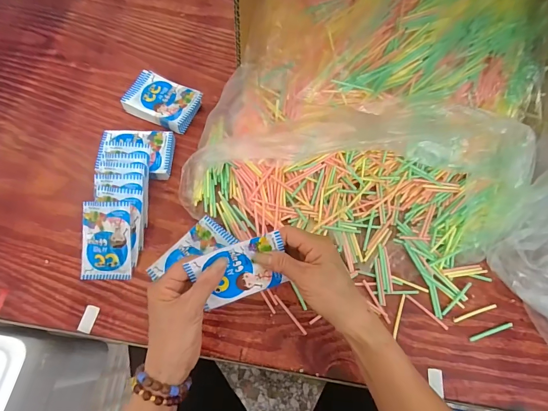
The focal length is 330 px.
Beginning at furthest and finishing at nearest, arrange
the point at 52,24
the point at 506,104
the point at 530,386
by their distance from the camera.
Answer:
the point at 52,24
the point at 506,104
the point at 530,386

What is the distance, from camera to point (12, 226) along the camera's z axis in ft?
1.514

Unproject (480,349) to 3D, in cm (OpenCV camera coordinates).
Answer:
(26.0, 18.1, 41.2)

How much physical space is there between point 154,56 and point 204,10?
5.87 inches

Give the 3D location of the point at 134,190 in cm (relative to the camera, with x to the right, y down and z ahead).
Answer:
(-18.9, -2.1, 44.4)

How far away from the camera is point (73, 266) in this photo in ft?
1.472

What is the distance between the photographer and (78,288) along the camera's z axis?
0.433 metres

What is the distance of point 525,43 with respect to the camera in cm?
44.3

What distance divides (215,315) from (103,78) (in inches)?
17.67

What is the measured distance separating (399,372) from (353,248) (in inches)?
7.13

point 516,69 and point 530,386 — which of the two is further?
point 516,69

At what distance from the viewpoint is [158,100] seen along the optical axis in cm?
52.1

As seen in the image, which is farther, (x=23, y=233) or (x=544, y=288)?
(x=23, y=233)

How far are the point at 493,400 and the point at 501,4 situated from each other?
514mm

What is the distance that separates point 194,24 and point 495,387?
2.409 ft

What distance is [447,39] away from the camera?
1.520 ft

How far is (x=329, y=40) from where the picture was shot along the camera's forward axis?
47.7 centimetres

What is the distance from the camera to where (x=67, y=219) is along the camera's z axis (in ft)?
1.532

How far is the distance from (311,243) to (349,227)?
5.75 inches

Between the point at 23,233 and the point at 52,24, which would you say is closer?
the point at 23,233

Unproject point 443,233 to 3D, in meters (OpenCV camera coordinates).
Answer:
(0.231, 0.038, 0.446)

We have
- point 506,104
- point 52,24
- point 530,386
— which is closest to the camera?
point 530,386

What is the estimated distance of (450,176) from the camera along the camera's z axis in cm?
48.0
